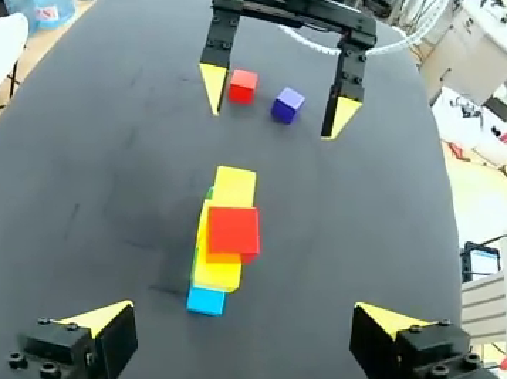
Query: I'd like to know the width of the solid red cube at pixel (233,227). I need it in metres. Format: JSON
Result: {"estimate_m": 0.032}
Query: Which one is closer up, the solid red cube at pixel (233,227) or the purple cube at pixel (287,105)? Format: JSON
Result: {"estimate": "solid red cube"}
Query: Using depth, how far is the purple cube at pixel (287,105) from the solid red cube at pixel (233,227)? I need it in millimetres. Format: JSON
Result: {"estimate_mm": 228}
